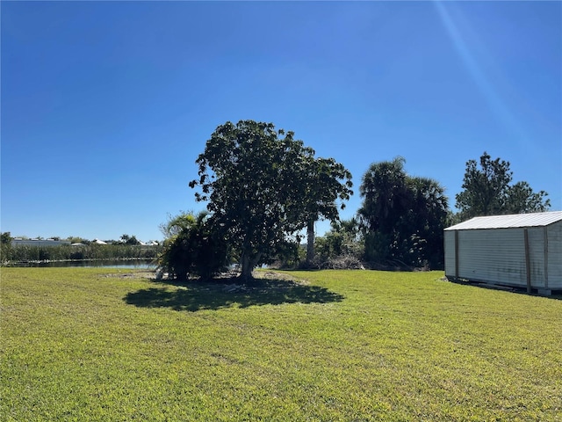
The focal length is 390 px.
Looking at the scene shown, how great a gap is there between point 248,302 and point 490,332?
4.89m

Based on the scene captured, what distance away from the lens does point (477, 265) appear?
568 inches

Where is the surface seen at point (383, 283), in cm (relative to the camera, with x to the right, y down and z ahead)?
(352, 249, 1326)

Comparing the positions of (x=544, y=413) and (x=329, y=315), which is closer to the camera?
(x=544, y=413)

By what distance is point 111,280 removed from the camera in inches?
463

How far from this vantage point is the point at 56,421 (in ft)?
10.2

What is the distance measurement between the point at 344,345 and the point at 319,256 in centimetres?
1926

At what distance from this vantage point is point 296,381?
12.9 feet

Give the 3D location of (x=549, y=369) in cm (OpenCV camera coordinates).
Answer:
(308, 182, 442)

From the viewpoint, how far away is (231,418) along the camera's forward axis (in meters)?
3.22

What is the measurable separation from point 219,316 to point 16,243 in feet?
92.5

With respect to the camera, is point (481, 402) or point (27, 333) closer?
point (481, 402)

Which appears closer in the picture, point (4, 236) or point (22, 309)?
point (22, 309)

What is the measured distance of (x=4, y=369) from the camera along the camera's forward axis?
4.05 metres

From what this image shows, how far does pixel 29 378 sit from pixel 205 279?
973cm

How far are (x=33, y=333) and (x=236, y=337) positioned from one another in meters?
2.79

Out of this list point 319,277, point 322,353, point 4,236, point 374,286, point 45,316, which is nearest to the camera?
point 322,353

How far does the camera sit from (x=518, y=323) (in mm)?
6906

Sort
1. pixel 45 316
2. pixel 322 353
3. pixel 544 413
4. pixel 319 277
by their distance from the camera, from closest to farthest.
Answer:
pixel 544 413 < pixel 322 353 < pixel 45 316 < pixel 319 277

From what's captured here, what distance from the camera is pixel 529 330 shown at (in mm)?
6359

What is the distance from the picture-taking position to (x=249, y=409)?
3.37 meters

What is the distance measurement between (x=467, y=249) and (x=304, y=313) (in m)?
10.3

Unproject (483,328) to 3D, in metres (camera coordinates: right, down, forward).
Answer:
(3.36, 1.94, 6.39)
